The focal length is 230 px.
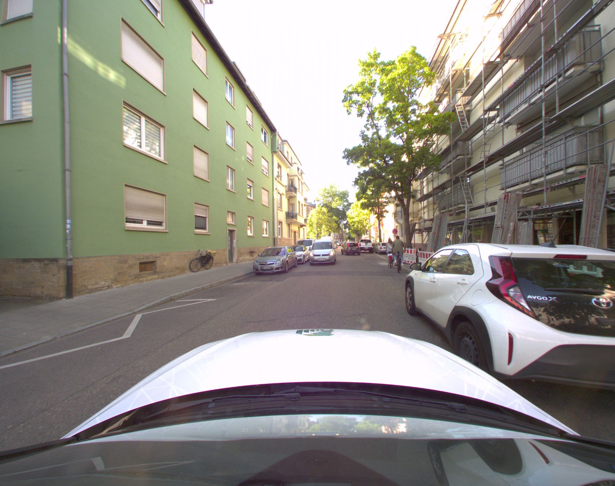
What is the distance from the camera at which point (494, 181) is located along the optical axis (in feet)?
37.2

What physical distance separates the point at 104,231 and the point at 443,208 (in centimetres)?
1810

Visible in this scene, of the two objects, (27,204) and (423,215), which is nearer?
(27,204)

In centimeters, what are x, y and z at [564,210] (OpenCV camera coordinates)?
(763, -94, 696)

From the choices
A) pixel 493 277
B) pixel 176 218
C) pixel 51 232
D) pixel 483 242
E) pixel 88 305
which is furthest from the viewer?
pixel 176 218

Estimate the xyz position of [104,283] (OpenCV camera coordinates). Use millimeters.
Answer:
(-6713, 1325, 7441)

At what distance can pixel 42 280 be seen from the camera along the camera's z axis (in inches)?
255

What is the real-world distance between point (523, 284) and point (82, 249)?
10006 mm

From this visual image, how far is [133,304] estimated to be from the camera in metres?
6.18

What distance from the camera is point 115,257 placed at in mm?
7804

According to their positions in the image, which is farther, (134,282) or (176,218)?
(176,218)

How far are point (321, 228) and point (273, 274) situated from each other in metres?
48.3

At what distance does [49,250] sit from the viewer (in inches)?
257

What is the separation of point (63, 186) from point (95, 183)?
87cm

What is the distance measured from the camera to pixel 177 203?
10701 millimetres

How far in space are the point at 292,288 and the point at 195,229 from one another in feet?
24.6

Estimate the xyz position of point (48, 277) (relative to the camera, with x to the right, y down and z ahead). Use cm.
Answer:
(-739, 99, 645)

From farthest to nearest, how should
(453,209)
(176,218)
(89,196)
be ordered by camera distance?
(453,209), (176,218), (89,196)

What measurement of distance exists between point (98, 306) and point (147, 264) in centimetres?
345

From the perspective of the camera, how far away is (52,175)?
6465mm

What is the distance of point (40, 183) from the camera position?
651cm

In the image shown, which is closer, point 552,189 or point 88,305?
point 88,305

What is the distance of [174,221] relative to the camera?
10543mm
